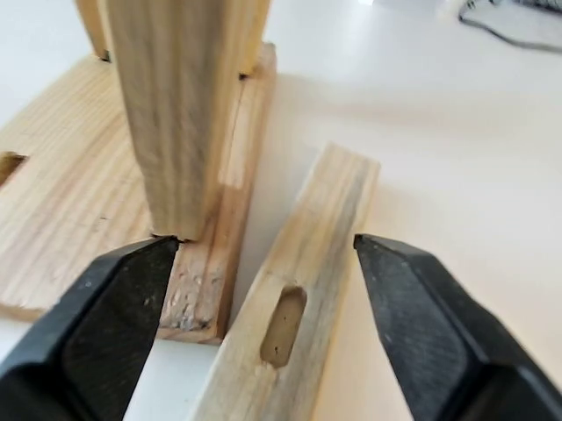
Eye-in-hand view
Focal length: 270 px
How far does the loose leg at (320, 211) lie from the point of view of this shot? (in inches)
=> 5.1 in.
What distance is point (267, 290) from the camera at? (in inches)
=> 4.1 in.
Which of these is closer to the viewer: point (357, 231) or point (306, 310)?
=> Point (306, 310).
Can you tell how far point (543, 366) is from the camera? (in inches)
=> 4.6 in.
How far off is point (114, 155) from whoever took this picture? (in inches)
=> 5.4 in.
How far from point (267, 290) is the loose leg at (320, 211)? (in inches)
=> 1.9 in.
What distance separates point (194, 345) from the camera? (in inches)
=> 4.1 in.
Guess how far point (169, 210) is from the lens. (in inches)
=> 3.9 in.
